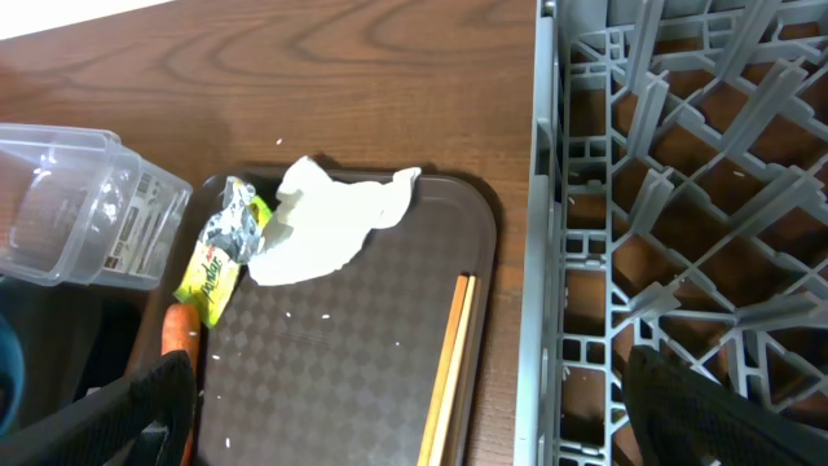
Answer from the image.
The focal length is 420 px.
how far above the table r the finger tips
20.1 centimeters
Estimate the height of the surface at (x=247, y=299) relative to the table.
0.0 centimeters
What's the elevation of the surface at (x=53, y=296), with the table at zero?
6.7 centimeters
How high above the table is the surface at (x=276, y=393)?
0.0 centimeters
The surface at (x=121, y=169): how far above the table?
8.0 centimeters
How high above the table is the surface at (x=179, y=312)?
2.5 centimeters
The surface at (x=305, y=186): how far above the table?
2.4 centimeters
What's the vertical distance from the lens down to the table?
29.6 centimeters
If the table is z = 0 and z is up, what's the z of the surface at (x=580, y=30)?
2.7 centimeters
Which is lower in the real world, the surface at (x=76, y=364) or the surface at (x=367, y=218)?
the surface at (x=367, y=218)
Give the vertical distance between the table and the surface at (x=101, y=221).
8.1 centimeters
